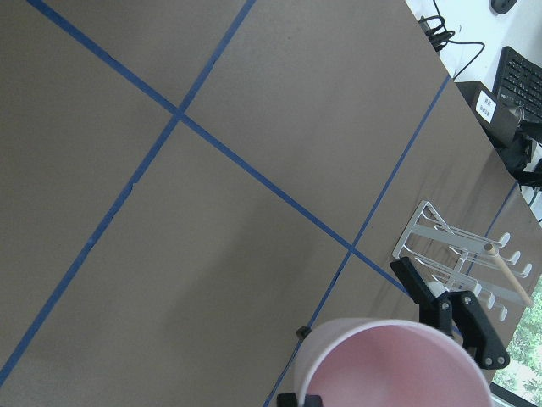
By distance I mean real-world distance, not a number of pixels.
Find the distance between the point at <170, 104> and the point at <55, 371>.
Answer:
About 34.8 centimetres apart.
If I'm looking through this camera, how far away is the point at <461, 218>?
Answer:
89.4 centimetres or so.
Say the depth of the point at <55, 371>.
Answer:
46.6 centimetres.
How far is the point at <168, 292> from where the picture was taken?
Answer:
52.9 centimetres from the camera.
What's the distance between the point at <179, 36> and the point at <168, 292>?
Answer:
approx 32.5 centimetres
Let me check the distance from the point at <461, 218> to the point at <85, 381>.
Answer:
They're about 80.1 centimetres apart.
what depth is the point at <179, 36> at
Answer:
Depth: 47.5 centimetres.
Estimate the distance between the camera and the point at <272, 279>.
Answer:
I'd estimate 62.3 centimetres.
